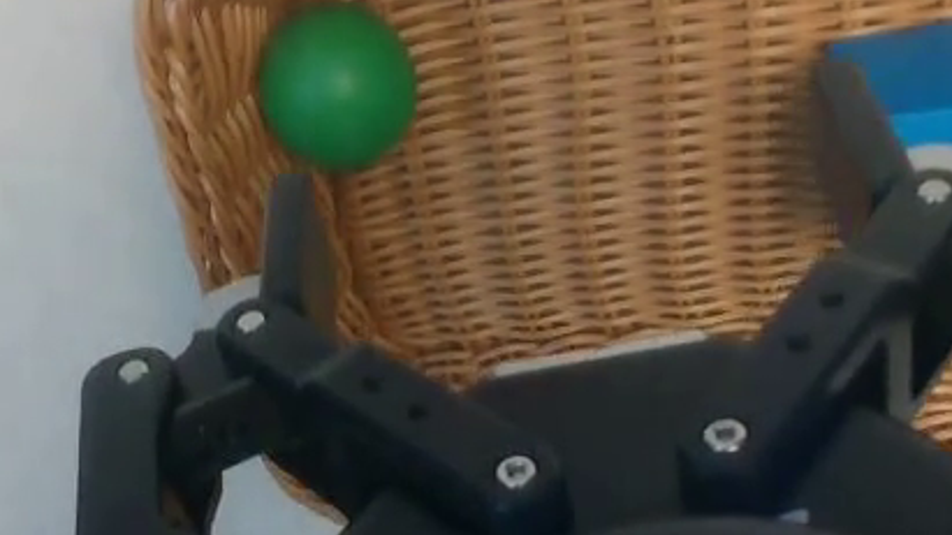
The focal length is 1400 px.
Q1. In the photo, is the blue cube at pixel [946, 103] right or left of the small green ball?
(A) right
(B) left
A1. A

Q2. Toward the brown wicker basket at pixel [621, 70], how far does the blue cube at pixel [946, 103] need to go in each camera direction: left/right, up/down, forward/back?
(A) left by 2.7 in, up by 0.7 in, forward by 2.1 in
(B) right by 2.7 in, up by 0.7 in, forward by 2.1 in
A2. A

Q3. Does the small green ball come in narrower than 1 in?
(A) No
(B) Yes
A3. A

